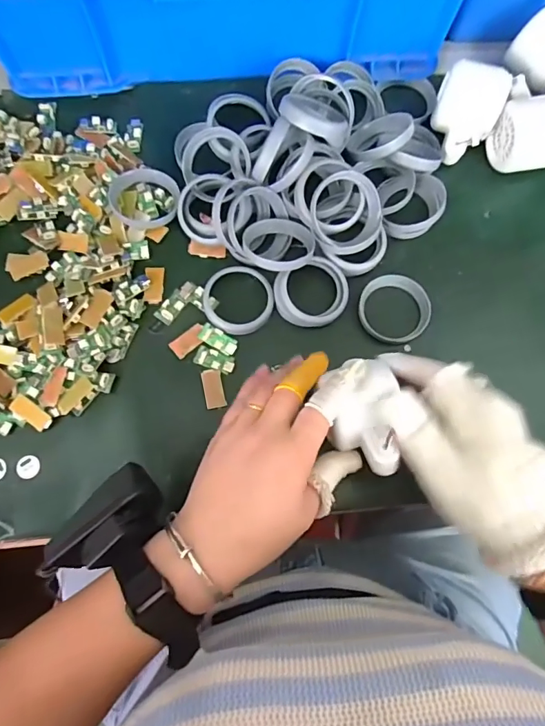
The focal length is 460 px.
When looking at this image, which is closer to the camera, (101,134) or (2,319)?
(2,319)

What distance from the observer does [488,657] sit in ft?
0.771

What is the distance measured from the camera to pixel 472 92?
1.318 ft

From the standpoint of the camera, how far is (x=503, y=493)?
26.4 cm

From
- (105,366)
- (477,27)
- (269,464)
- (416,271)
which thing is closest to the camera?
(269,464)

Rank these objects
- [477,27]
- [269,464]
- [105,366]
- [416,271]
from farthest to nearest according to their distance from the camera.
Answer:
[477,27] > [416,271] > [105,366] > [269,464]

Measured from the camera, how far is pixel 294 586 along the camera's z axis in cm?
37.7

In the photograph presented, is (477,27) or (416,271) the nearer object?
(416,271)

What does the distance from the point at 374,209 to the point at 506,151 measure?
0.144 meters

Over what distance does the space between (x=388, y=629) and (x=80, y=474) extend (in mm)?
251

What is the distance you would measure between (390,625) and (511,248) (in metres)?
0.323

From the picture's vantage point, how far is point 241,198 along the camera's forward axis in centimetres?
37.9

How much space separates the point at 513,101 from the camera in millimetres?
401

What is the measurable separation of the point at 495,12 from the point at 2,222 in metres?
0.509

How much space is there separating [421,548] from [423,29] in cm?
51.5

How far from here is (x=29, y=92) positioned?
17.26 inches

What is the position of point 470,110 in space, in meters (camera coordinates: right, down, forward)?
(0.177, -0.226, 0.408)

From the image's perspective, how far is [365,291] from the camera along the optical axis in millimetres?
389

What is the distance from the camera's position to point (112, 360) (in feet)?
1.204

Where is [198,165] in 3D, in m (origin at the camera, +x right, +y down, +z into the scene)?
(-0.068, -0.182, 0.419)

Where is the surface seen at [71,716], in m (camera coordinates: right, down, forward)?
(-0.114, 0.201, 0.260)
